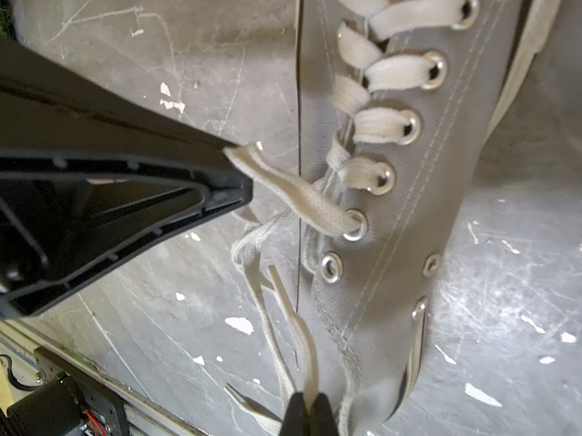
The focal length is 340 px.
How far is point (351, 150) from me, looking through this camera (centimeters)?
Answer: 11 cm
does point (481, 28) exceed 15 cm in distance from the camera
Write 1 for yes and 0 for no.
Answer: 0
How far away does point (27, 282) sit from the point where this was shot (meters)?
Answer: 0.10 m
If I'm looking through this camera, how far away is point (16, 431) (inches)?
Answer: 15 in
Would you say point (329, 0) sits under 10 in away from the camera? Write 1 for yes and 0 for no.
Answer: 1
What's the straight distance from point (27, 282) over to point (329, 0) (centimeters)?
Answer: 13 cm
